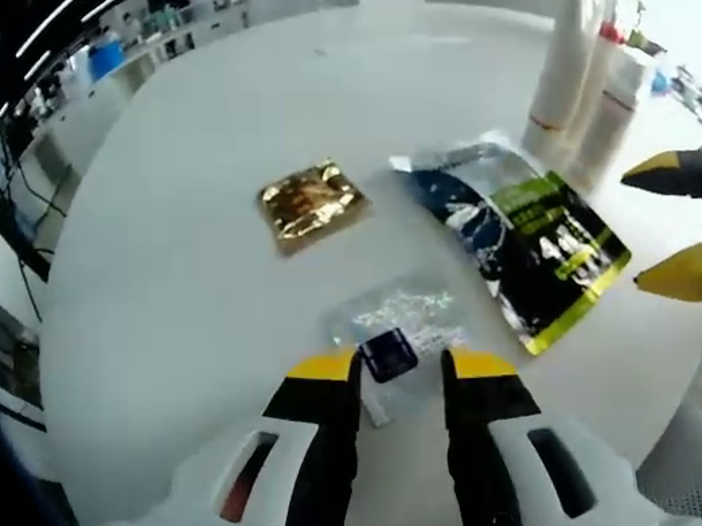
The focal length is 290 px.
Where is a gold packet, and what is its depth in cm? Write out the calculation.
Pixel: (314, 202)
Opposite edges: (270, 224), (351, 184)
Size in the image = √((351 - 270)² + (224 - 184)²) = 90 px
Actual size ≈ 6.1 cm
Distance = focal length × actual size / size in the image = 290 × 6.1 / 90 = 19.7 cm
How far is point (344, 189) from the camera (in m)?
0.191
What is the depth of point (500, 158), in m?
0.210
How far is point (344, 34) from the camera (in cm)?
46.7
